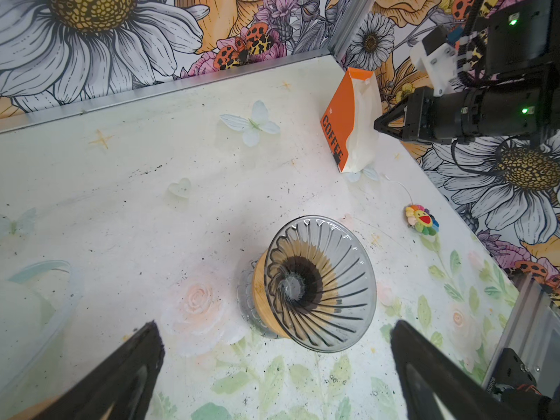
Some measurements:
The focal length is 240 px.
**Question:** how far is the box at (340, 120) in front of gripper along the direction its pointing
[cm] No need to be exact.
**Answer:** 41 cm

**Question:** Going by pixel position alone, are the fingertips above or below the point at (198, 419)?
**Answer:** Above

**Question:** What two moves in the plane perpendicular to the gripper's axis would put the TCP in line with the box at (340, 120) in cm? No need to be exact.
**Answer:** Right by 13 cm / up by 2 cm

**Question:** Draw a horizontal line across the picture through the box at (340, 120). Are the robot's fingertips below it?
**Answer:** Yes

